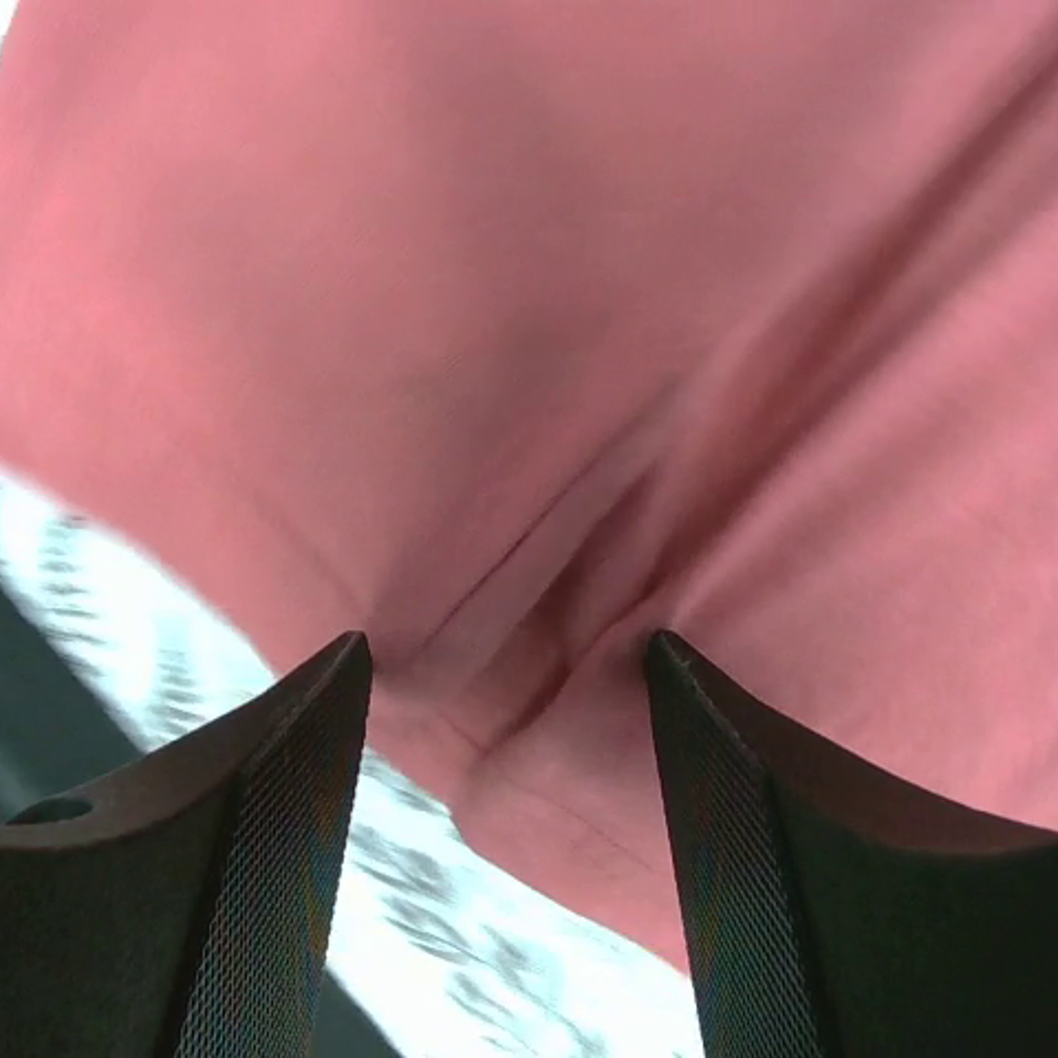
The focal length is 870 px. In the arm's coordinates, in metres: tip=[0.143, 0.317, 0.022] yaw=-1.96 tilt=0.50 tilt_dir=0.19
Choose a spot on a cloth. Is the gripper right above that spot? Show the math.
Cloth: pixel (505, 340)
Going straight down, the gripper lands at: (515, 633)
Offset right in the picture ≈ -0.002 m
Offset up in the picture ≈ 0.051 m
Picture right, in the arm's axes = (cos(yaw), sin(yaw)) = (cos(-1.96), sin(-1.96)) = (-0.379, -0.925)
Picture up, in the arm's axes = (-sin(yaw), cos(yaw)) = (0.925, -0.379)
Move = offset right × picture right + offset up × picture up = -0.002 × (-0.379, -0.925) + 0.051 × (0.925, -0.379) = (0.048, -0.017) m
Target = tip + move = (0.143, 0.317) + (0.048, -0.017) = (0.191, 0.300) m
Length of the move = √(0.048² + (-0.017)²) = 0.051 m
Lined up (within 0.02 m)? 0.051 ≥ 0.02, so no
